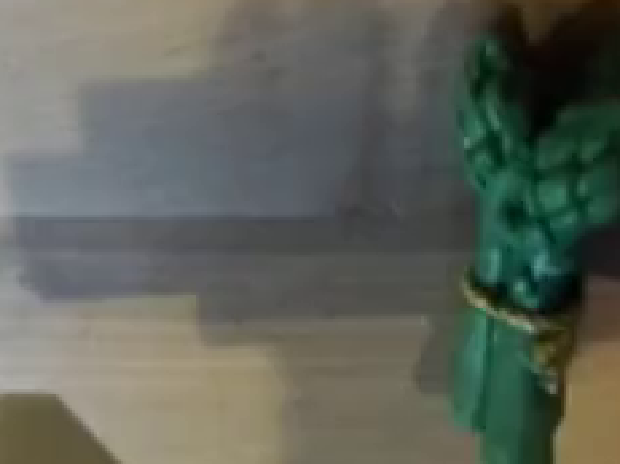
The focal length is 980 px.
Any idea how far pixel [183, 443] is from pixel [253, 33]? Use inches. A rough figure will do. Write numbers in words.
Four inches
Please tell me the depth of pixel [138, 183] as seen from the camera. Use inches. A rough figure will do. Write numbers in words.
Seven inches
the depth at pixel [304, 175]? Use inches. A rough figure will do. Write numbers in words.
Seven inches
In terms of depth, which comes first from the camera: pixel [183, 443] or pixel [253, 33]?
Pixel [253, 33]
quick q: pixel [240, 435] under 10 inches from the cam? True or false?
True
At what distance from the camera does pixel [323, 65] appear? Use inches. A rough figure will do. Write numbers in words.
Six inches
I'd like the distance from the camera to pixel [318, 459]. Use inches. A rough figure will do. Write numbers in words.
Eight inches
